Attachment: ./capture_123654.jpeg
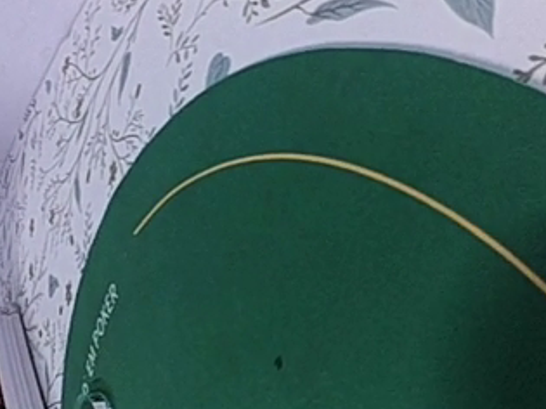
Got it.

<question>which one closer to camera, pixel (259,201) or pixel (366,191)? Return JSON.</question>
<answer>{"result": "pixel (366,191)"}</answer>
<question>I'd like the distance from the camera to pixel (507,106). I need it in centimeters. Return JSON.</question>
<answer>{"result_cm": 13.0}</answer>
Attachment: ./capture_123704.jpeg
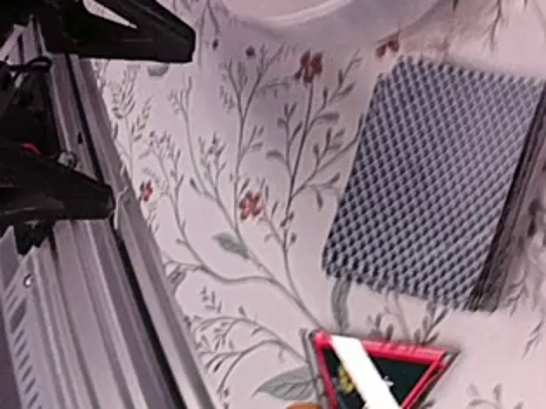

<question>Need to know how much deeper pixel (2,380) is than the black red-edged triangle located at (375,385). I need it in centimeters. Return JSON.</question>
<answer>{"result_cm": 20.2}</answer>
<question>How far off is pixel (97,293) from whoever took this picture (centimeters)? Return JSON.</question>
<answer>{"result_cm": 36.1}</answer>
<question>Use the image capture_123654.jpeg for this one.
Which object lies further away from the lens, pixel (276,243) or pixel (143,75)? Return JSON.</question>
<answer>{"result": "pixel (143,75)"}</answer>
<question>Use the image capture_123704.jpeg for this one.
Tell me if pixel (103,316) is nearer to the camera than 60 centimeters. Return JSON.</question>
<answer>{"result": true}</answer>
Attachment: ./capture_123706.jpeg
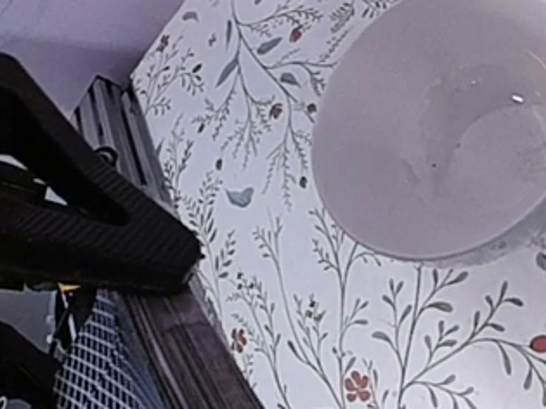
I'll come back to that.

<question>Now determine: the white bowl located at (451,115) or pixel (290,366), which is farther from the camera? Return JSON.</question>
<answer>{"result": "pixel (290,366)"}</answer>
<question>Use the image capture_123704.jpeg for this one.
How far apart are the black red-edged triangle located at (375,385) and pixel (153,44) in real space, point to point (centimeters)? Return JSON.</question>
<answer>{"result_cm": 15.5}</answer>
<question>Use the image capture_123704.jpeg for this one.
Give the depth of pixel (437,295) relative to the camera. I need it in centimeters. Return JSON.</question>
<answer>{"result_cm": 19.4}</answer>
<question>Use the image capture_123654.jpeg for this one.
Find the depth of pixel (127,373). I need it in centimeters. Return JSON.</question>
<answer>{"result_cm": 29.4}</answer>
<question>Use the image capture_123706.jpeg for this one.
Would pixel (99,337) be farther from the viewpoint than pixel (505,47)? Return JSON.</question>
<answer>{"result": false}</answer>
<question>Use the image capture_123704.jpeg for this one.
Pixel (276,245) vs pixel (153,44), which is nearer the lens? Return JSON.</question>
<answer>{"result": "pixel (153,44)"}</answer>
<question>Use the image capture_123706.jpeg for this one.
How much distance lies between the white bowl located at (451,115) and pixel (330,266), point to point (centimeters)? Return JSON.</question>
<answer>{"result_cm": 10.6}</answer>
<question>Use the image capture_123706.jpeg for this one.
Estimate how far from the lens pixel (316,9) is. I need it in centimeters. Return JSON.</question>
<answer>{"result_cm": 38.2}</answer>
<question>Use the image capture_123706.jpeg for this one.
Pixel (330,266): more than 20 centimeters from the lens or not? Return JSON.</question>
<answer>{"result": true}</answer>
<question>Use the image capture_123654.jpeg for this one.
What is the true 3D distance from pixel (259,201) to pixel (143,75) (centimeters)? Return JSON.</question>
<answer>{"result_cm": 15.0}</answer>
